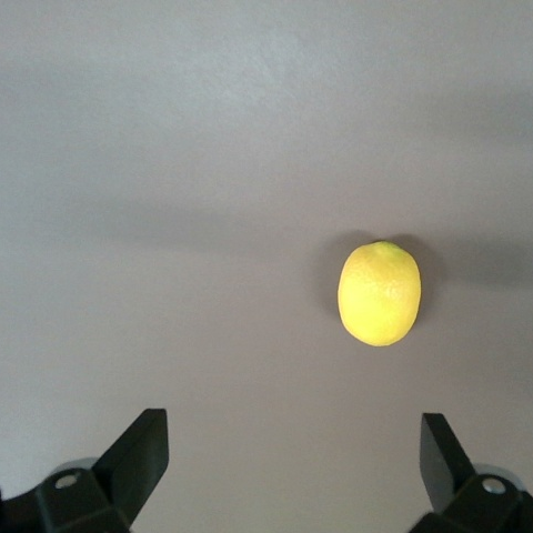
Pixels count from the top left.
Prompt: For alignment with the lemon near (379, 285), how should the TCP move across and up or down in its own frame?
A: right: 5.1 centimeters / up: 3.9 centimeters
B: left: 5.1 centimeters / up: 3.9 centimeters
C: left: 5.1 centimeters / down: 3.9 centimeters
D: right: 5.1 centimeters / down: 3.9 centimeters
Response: A

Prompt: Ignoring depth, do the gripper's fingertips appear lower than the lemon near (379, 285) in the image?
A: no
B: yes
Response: B

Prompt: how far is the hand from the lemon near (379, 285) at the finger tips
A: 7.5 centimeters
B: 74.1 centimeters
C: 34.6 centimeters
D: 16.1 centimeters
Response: D

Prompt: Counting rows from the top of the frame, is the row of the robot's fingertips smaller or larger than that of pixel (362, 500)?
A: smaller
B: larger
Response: A

